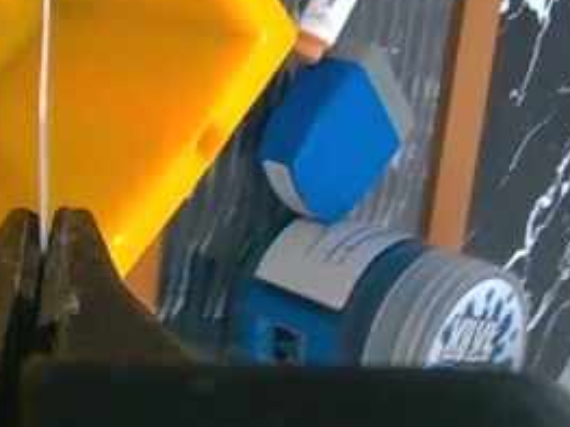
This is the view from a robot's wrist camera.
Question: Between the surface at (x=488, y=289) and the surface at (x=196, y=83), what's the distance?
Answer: 13.2 centimetres

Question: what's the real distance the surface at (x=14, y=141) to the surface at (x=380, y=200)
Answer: 17.4 centimetres

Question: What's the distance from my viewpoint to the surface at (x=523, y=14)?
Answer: 44.6 centimetres

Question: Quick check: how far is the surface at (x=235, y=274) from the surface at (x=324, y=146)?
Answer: 5.4 centimetres

